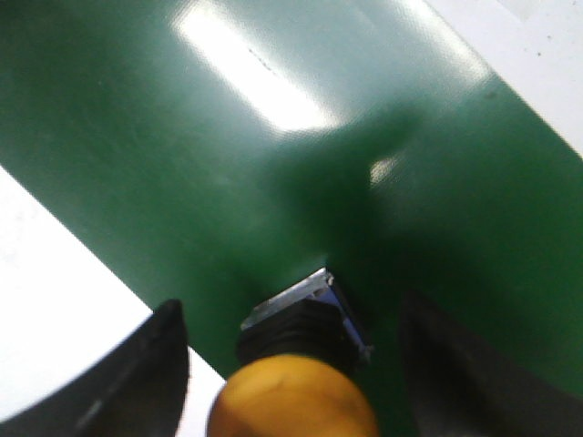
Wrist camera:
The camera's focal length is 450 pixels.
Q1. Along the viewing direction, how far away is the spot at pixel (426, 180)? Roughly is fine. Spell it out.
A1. sixteen centimetres

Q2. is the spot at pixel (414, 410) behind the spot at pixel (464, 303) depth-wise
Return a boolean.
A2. false

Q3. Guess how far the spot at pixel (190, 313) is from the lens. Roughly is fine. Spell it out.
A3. seventeen centimetres

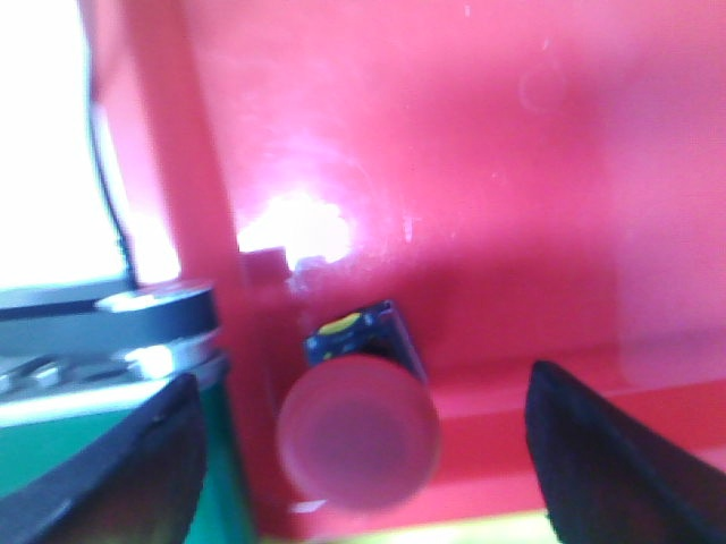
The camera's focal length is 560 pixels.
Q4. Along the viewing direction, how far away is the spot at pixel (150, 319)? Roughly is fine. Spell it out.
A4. thirteen centimetres

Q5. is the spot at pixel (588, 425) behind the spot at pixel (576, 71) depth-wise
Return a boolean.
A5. false

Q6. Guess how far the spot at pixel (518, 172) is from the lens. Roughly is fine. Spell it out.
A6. nineteen centimetres

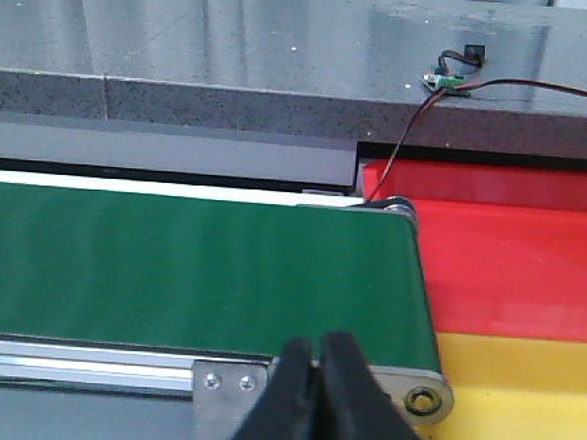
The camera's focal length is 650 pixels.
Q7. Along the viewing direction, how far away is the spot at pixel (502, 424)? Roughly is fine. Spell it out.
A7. thirty-five centimetres

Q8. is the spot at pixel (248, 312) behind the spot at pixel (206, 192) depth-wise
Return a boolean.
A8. false

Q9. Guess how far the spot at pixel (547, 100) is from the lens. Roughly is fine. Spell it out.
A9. fifty-eight centimetres

